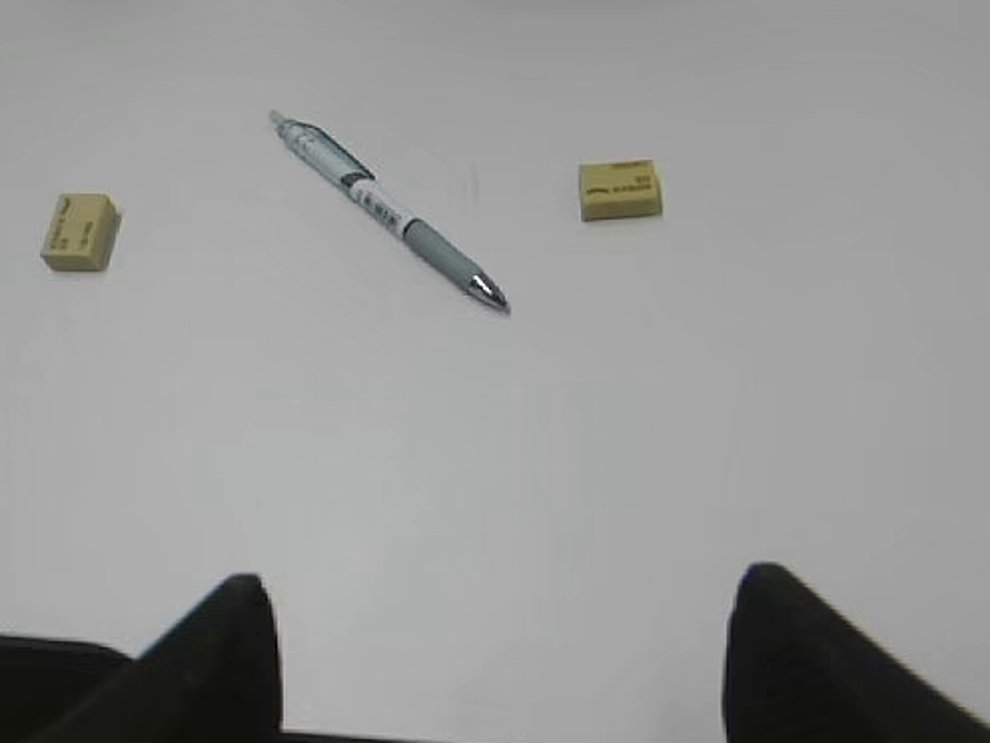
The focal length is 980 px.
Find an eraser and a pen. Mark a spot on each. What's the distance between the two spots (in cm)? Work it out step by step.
Eraser: at (623, 188), depth ≈ 40.5 cm
Pen: at (308, 142), depth ≈ 42.8 cm
Gap in the image plane ≈ 13.7 cm
Depth gap = 42.8 - 40.5 = 2.3 cm
Distance = sqrt(gap in the image plane^2 + depth gap^2) = sqrt(13.7^2 + 2.3^2) = 13.9 cm
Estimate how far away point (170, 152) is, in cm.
43.8
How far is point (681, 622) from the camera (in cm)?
33.3
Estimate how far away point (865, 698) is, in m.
0.088
